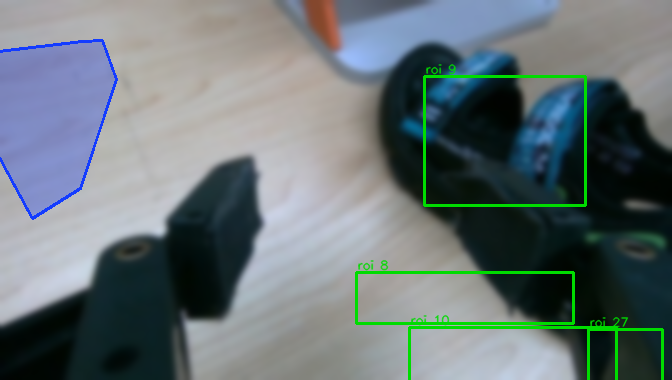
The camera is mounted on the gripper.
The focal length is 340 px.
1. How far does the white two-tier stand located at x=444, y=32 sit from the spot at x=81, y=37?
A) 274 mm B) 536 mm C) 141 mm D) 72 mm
A) 274 mm
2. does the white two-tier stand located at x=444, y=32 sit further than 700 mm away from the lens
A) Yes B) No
B) No
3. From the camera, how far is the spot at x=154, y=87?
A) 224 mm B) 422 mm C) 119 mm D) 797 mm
A) 224 mm
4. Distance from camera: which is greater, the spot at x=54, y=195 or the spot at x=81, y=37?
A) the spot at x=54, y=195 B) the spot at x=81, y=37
B) the spot at x=81, y=37
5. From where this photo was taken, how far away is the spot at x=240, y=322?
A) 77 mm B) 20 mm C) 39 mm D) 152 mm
D) 152 mm
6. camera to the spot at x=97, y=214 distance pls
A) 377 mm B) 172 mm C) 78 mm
B) 172 mm
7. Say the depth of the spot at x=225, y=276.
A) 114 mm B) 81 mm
B) 81 mm
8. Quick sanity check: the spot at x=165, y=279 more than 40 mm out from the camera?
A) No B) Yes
B) Yes
